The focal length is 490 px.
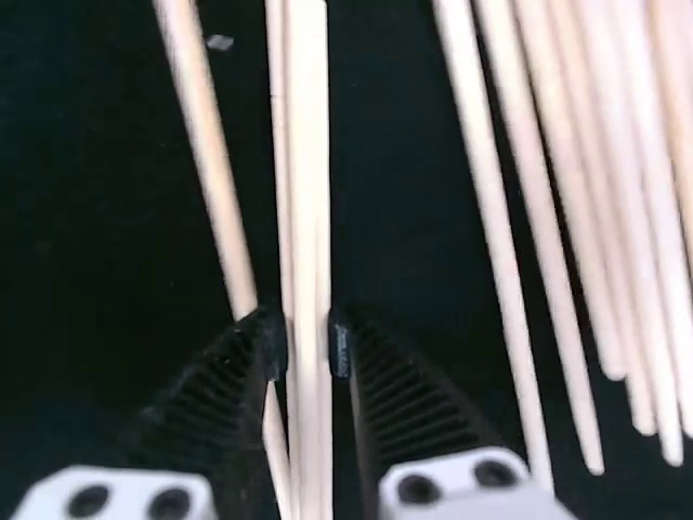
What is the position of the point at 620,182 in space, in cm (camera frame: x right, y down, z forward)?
(6.2, -1.6, 10.9)

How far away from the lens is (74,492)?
0.232ft

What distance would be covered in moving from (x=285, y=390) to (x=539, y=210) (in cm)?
7.8

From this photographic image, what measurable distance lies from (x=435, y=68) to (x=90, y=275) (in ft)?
0.295

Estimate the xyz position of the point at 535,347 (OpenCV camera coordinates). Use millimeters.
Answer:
(51, 24, 129)

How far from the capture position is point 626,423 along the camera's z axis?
0.140 meters

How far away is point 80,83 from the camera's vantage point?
3.89 inches

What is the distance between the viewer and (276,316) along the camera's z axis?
0.117 meters

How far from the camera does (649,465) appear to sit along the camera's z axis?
0.147 meters

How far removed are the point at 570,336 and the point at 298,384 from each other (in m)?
0.070

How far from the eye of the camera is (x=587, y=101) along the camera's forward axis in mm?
102

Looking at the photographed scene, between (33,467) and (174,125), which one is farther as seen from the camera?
(33,467)

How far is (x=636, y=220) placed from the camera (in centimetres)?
11.3

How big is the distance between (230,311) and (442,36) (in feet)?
0.254

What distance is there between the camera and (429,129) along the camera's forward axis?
0.105 metres

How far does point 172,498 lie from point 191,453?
0.036ft

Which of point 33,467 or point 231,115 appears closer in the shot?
point 231,115

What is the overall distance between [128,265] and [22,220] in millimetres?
24

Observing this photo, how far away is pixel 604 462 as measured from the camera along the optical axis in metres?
0.145

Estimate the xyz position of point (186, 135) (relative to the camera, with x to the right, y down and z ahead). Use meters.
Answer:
(-0.032, -0.025, 0.104)

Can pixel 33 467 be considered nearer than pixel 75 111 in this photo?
No
